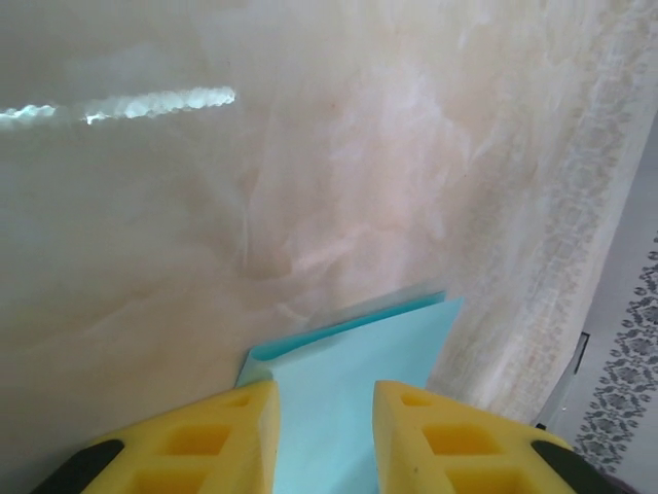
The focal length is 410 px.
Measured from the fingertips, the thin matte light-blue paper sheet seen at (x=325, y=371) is 14 millimeters away.
